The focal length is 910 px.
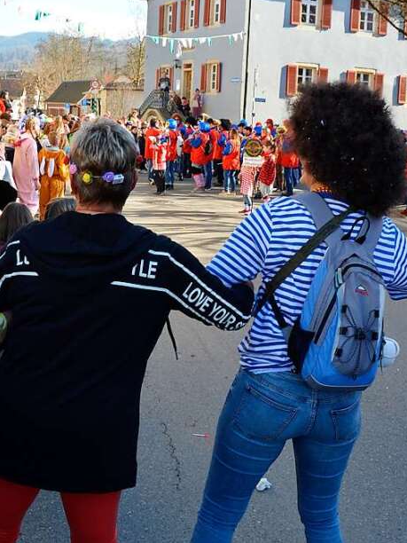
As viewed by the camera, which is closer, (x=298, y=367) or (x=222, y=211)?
(x=298, y=367)

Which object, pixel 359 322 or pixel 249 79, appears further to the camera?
pixel 249 79

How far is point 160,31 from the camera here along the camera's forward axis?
49902 mm

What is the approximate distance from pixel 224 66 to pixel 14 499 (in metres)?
41.3

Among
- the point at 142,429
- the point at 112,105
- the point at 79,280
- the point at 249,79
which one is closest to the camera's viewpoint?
the point at 79,280

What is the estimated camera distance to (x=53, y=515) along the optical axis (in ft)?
14.1

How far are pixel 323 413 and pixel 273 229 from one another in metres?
0.62

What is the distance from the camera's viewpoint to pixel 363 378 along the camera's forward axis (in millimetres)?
2883

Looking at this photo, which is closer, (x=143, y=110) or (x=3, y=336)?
(x=3, y=336)

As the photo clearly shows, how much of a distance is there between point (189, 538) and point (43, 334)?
1.85m

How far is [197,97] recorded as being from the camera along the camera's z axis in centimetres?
4422

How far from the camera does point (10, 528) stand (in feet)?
9.12

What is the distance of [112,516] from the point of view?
2740 mm

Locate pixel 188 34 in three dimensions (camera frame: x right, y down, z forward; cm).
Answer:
(-76, -1202, 4592)

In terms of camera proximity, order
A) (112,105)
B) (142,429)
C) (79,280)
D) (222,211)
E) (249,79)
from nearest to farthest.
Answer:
(79,280), (142,429), (222,211), (249,79), (112,105)

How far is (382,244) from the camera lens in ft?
9.61

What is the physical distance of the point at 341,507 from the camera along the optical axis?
4.52 meters

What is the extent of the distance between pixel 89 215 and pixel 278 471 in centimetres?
278

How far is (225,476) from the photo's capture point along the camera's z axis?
9.92ft

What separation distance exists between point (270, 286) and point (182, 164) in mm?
28436

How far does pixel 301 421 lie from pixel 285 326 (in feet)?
1.04

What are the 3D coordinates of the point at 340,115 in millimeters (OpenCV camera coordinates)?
(424, -484, 2831)

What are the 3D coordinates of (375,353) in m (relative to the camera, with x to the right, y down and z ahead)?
(0.54, 0.26, 2.87)
